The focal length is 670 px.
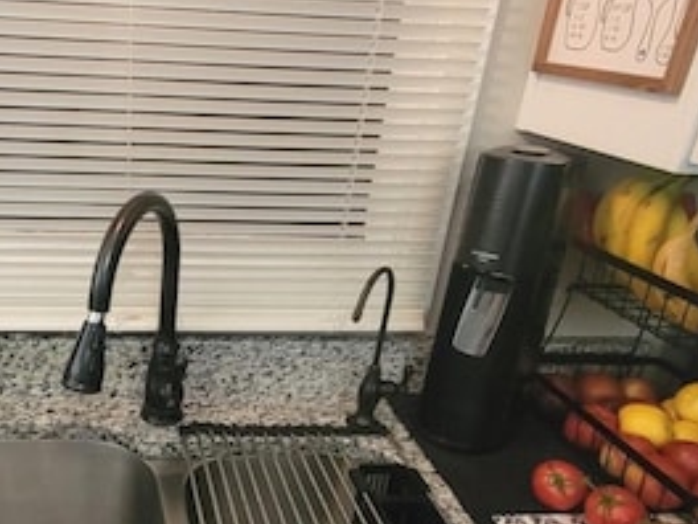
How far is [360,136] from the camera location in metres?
1.14

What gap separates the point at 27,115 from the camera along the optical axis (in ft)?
3.06

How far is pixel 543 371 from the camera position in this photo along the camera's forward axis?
1333mm

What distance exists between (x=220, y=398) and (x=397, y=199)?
0.45 metres

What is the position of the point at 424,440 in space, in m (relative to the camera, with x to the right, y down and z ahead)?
(0.11, 0.30, 1.16)

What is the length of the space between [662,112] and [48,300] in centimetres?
89

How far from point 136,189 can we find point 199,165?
4.2 inches

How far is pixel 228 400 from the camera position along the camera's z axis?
1.16 m

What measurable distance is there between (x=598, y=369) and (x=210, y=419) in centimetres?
73

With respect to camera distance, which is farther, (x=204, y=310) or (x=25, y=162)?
(x=204, y=310)

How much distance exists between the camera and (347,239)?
119 cm

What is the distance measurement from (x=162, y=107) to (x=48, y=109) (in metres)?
0.17

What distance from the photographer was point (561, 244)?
51.2 inches

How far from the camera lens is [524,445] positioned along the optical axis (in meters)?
1.21

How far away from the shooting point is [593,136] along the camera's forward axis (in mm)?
1077

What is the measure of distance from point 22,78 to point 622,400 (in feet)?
3.56

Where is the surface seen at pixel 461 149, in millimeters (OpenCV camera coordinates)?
(159, -177, 1214)

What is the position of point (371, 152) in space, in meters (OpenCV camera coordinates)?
(0.02, -0.17, 1.16)

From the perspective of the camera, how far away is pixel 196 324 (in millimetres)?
1131
